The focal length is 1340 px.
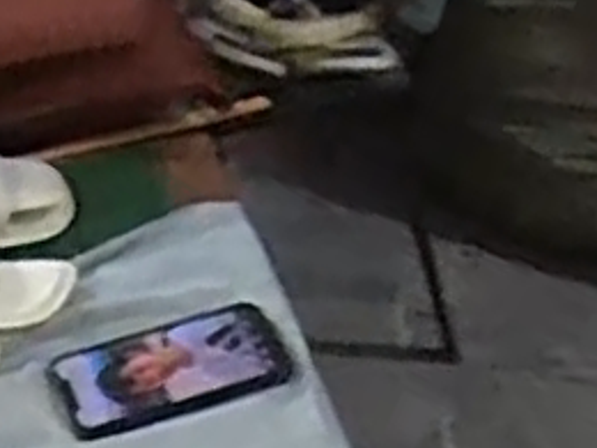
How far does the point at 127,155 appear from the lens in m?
1.08

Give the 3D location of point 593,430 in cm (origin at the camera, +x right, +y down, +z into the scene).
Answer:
(33.8, 23.9, 158.4)

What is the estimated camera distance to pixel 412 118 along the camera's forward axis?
1747mm

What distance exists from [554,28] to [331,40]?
33.3 centimetres

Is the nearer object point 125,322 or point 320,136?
point 125,322

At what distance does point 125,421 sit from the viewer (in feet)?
2.80

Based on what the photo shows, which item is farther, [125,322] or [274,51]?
[274,51]

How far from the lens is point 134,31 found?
108.0cm

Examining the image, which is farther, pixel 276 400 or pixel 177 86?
pixel 177 86

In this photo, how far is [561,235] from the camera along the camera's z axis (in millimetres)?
1743

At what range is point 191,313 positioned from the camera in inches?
36.43

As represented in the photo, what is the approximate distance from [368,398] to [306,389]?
745 millimetres

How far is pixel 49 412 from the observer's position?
2.830 ft

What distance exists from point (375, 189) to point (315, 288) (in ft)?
0.60

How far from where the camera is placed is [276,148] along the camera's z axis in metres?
1.80

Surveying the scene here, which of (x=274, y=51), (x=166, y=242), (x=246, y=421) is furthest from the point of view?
(x=274, y=51)

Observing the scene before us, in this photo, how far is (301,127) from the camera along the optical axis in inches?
69.99

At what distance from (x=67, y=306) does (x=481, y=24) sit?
0.88 meters

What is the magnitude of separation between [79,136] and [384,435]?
653 millimetres

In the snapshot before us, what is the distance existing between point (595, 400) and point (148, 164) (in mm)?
760

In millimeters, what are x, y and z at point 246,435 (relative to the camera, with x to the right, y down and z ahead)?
(-33, 136, 857)

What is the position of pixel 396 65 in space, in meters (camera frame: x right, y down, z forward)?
(0.101, -0.166, 1.432)

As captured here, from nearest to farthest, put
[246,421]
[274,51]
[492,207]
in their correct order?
[246,421] < [274,51] < [492,207]
